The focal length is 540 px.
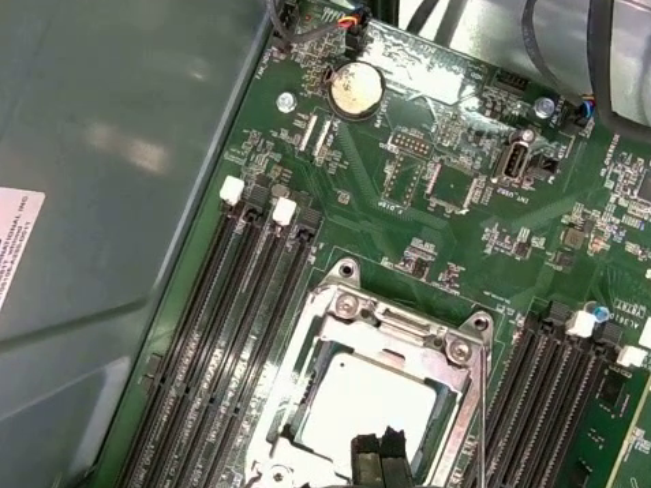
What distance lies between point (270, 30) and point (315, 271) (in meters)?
0.10

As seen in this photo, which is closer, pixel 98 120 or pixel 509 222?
pixel 98 120

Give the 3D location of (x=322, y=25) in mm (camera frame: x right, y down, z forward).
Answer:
(-1, -87, 211)

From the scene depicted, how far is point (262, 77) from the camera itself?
0.21 m

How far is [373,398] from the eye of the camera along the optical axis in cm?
20.3

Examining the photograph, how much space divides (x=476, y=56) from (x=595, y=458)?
16.0cm

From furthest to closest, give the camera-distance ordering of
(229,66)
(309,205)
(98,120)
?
(309,205), (229,66), (98,120)

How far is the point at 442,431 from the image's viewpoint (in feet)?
0.68

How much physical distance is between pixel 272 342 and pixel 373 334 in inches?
1.54

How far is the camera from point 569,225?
208mm

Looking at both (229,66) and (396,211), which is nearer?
(229,66)

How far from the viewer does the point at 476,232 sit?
0.687 ft

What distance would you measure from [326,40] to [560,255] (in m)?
0.12

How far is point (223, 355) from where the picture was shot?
0.688 feet

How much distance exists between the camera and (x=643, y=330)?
0.680 feet

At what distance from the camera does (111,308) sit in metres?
0.17

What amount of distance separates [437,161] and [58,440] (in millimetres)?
168

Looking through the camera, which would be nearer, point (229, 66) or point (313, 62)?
point (229, 66)

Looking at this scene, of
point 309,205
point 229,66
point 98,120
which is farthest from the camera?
point 309,205

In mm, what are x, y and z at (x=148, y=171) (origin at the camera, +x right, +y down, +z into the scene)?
(-52, -21, 158)

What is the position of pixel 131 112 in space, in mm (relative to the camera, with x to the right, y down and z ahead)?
(-48, -33, 135)

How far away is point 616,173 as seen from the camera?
20.7 cm

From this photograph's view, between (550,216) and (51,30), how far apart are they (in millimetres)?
179
